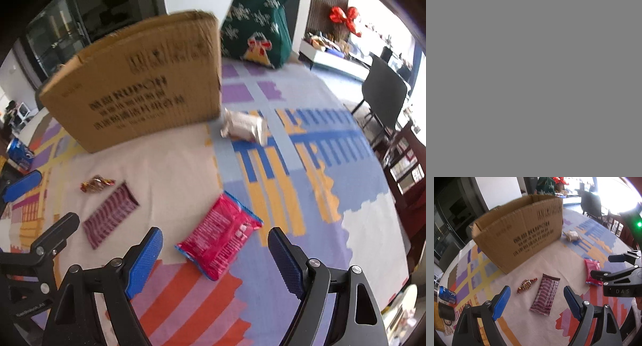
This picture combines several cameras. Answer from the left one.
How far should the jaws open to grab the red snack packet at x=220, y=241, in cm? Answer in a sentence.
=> In reality, the red snack packet at x=220, y=241 is 4.8 cm wide.
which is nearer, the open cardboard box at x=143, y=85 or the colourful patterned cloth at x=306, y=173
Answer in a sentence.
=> When the open cardboard box at x=143, y=85 and the colourful patterned cloth at x=306, y=173 are compared by distance to the camera, the closer is the open cardboard box.
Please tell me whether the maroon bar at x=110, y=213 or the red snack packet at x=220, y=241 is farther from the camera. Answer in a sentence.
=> Of the maroon bar at x=110, y=213 and the red snack packet at x=220, y=241, the more remote from the camera is the maroon bar.
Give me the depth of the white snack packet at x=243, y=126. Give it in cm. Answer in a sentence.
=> Relative to the camera, the white snack packet at x=243, y=126 sits at a depth of 19.6 cm.
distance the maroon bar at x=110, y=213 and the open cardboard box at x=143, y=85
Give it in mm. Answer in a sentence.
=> As the crow flies, the maroon bar at x=110, y=213 to the open cardboard box at x=143, y=85 is 160 mm.
